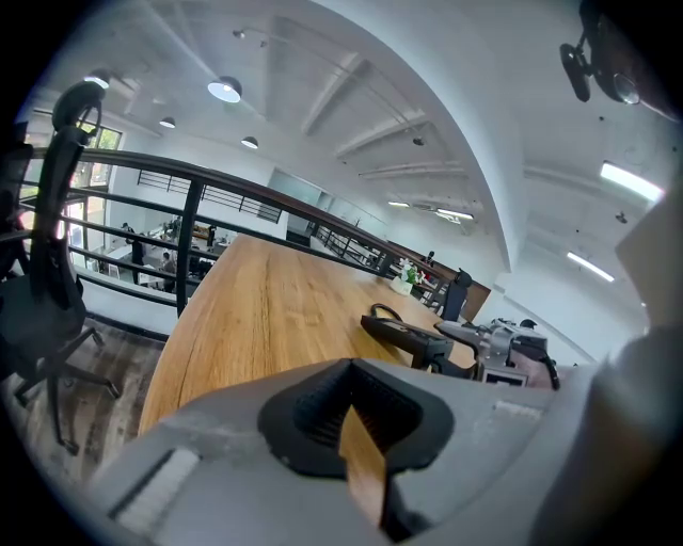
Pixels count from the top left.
Of the phone @ (411, 336) and the spot at (221, 382), the one nearer the lens is the spot at (221, 382).
Of the spot at (195, 298) and the spot at (228, 214), the one nearer the lens is the spot at (195, 298).
Of the spot at (330, 270) and the spot at (364, 197), the one nearer the lens is the spot at (330, 270).
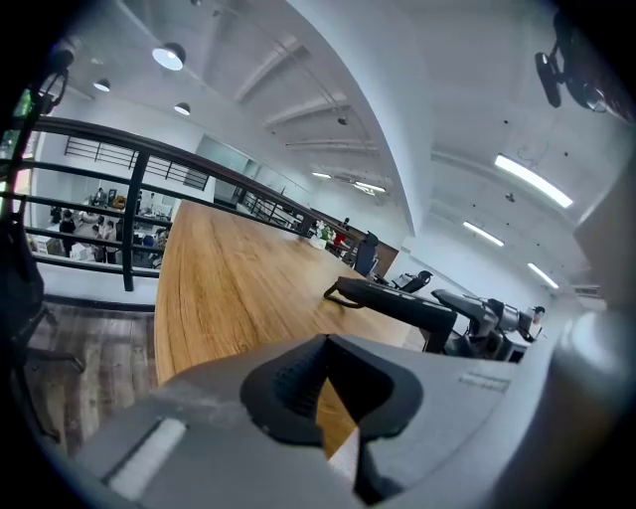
Of the spot at (398, 175) and the table @ (230, 278), the one nearer the lens is the table @ (230, 278).
Of the spot at (450, 205) and the spot at (343, 190), the one nearer the lens is the spot at (450, 205).
Of the spot at (236, 270) and the spot at (348, 247), the one nearer the lens is the spot at (236, 270).
